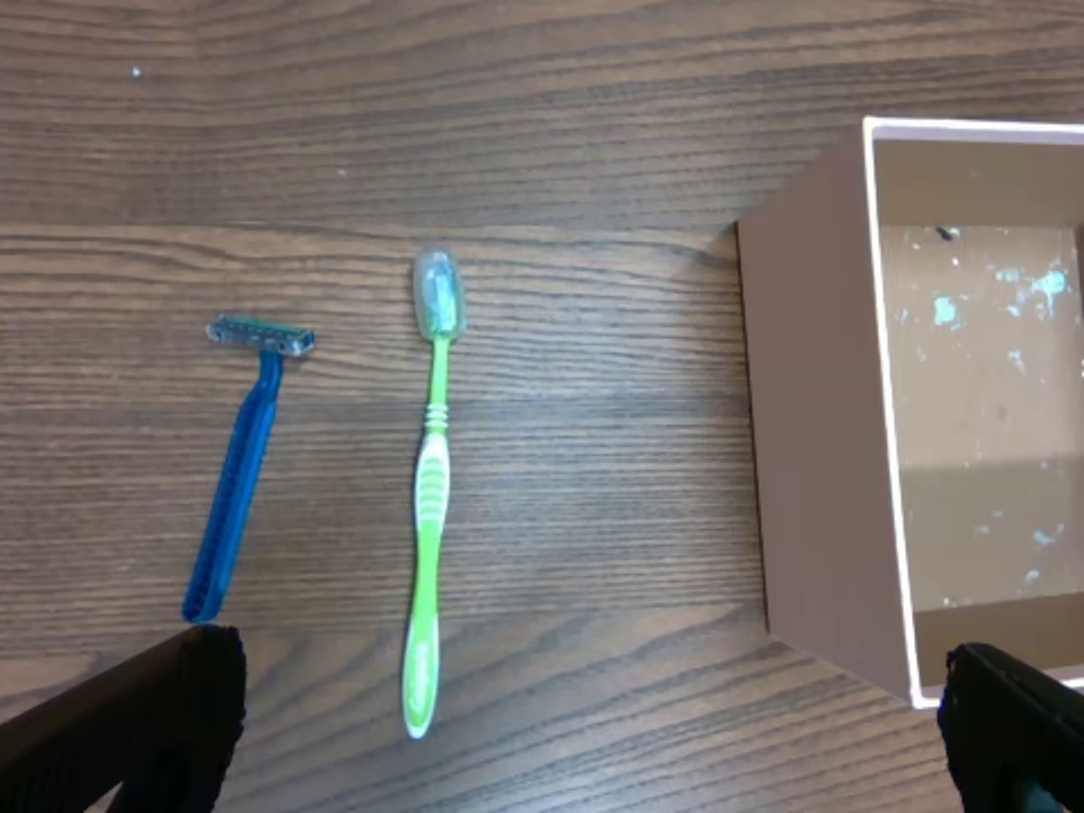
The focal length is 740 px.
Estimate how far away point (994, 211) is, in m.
0.33
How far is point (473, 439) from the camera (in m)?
0.30
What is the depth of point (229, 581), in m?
0.28
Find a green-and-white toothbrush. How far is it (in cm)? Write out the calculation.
Pixel: (434, 278)
Opposite edges: (428, 728), (441, 250)
Span in pixels = √((441 - 428)² + (728 - 250)²) = 478 px
Real span ≈ 18.5 cm
Depth = focal length · real span / span in pixels = 740 · 18.5 / 478 = 28.6 cm
